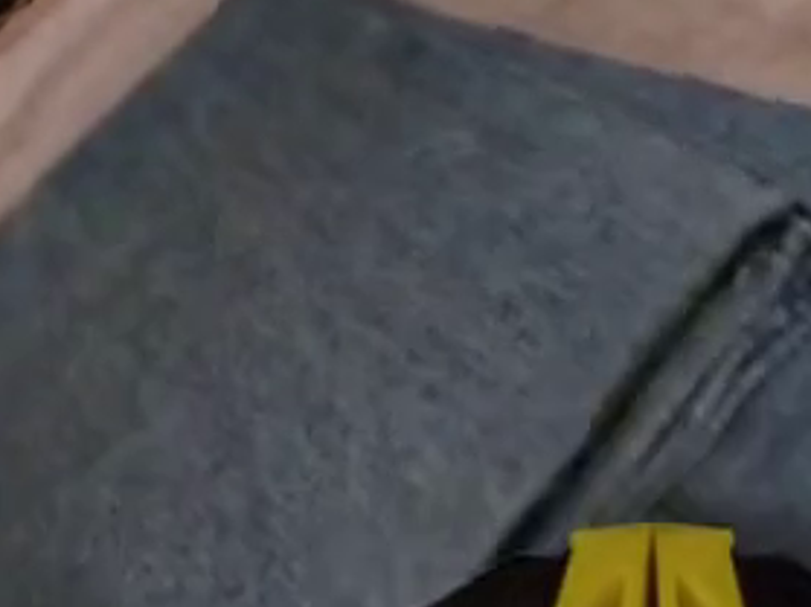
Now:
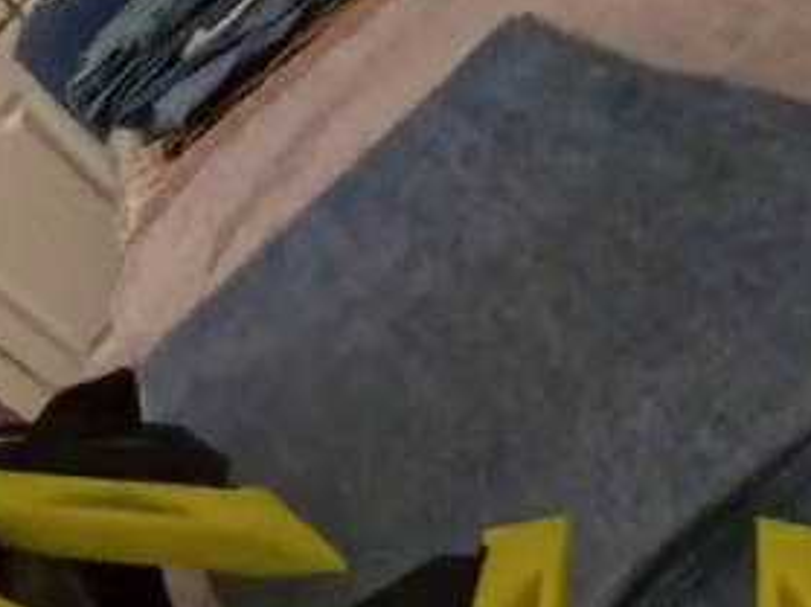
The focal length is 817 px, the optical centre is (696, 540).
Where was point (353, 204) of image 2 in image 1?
[89, 179]
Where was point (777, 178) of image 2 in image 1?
[583, 162]
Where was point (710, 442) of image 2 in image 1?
[501, 495]
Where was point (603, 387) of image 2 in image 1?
[379, 425]
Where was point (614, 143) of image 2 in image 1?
[389, 109]
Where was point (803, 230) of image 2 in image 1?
[616, 230]
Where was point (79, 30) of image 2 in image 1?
out of view
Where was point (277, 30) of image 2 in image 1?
out of view
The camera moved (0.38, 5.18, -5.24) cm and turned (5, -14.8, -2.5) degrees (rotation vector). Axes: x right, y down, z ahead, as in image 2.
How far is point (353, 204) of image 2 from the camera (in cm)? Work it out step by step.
In image 1: (89, 179)
Lens distortion: too large to triangulate
Depth ≈ 56.7 cm
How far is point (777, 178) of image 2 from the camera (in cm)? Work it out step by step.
In image 1: (583, 162)
Lens distortion: too large to triangulate
Depth ≈ 39.3 cm
